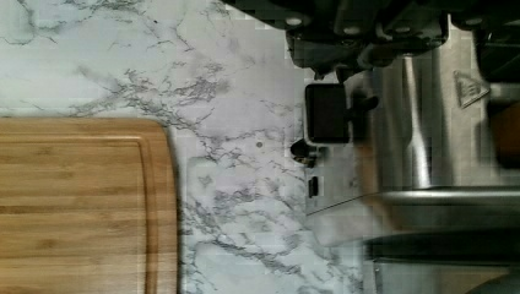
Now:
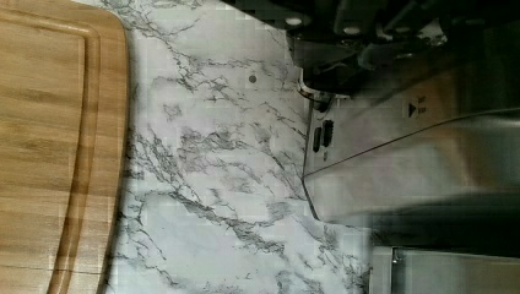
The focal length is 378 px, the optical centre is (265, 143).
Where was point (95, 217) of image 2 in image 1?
[165, 268]
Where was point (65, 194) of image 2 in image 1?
[143, 255]
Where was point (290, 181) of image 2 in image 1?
[298, 218]
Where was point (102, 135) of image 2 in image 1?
[161, 210]
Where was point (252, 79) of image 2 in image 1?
[258, 144]
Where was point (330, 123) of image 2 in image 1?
[316, 178]
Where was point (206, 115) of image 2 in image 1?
[229, 179]
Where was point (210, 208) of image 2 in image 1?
[242, 248]
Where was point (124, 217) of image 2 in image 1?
[183, 264]
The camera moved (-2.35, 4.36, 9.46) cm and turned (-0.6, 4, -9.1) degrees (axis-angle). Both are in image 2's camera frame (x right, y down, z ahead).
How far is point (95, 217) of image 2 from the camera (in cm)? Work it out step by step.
Match in image 1: (165, 268)
Lens distortion: small
Corrected for the turn = (165, 268) rotated by (0.6, -4, 9.1) degrees = (118, 247)
Disparity in y = 247 - 217 = 30 px
Pixels from centre = 247 - 143 = 104 px
Depth = (focal length × move down - pixels from centre × move ahead) / disparity = (378 × 4.36 - 104 × 9.46) / 30 = (1648.08 - 983.84) / 30 = 664.24 / 30 = 22.1 cm
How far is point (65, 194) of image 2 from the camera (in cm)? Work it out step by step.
Match in image 1: (143, 255)
Lens distortion: small
Corrected for the turn = (143, 255) rotated by (0.6, -4, 9.1) degrees = (97, 230)
Disparity in y = 230 - 194 = 36 px
Pixels from centre = 230 - 143 = 87 px
Depth = (focal length × move down - pixels from centre × move ahead) / disparity = (378 × 4.36 - 87 × 9.46) / 36 = (1648.08 - 823.02) / 36 = 825.06 / 36 = 22.9 cm
